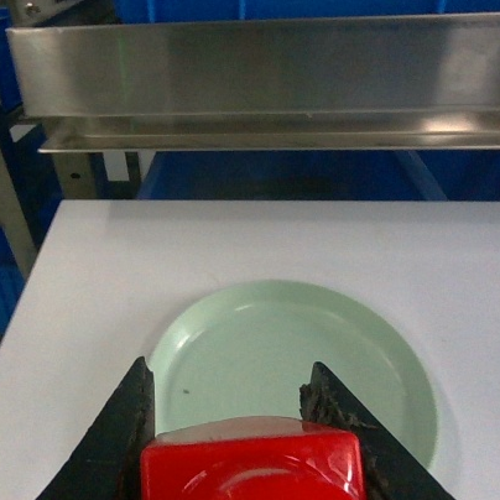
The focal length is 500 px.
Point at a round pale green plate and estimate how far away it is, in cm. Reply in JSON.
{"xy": [237, 357], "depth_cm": 35.4}
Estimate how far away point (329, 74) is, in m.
0.362
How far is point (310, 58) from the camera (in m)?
0.356
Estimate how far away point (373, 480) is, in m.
0.069
